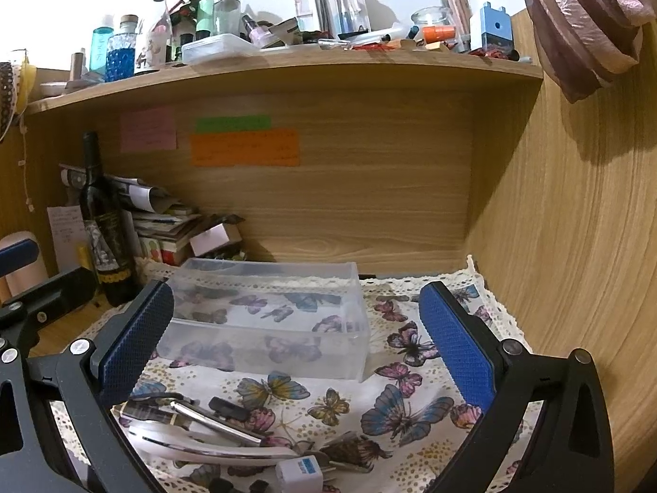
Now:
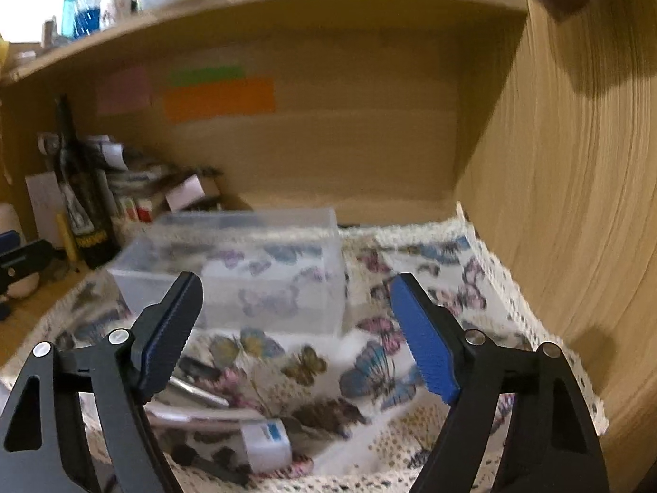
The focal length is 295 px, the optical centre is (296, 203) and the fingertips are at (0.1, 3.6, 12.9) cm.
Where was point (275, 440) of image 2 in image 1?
[309, 472]
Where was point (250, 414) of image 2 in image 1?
[282, 450]
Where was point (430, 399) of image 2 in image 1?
[444, 433]
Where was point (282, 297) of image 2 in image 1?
[306, 344]
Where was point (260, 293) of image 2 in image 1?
[285, 340]
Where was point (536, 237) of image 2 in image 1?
[540, 289]
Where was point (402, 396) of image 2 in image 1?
[418, 432]
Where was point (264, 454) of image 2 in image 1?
[298, 485]
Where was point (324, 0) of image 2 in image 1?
[358, 67]
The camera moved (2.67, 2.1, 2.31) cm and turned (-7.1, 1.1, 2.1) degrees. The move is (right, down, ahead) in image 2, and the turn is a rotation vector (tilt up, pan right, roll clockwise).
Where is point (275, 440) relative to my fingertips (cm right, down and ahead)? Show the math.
Match in image 1: (309, 472)
Lens distortion: too large to triangulate
Depth by eye ≈ 14.3 cm
Right of the camera ≈ -1.3 cm
Down from the camera ≈ 15.2 cm
Offset = (right, down, depth) - fingertips = (-1.3, 15.2, 14.3) - (0.1, 3.6, 12.9) = (-1.4, 11.6, 1.4) cm
Between the fingers? no
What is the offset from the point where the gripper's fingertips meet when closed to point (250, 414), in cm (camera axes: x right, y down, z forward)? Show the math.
Match in image 1: (282, 450)
Lens distortion: too large to triangulate
Depth by eye ≈ 17.5 cm
Right of the camera ≈ -3.4 cm
Down from the camera ≈ 15.6 cm
Offset = (right, down, depth) - fingertips = (-3.4, 15.6, 17.5) - (0.1, 3.6, 12.9) = (-3.5, 12.0, 4.6) cm
Between the fingers? no
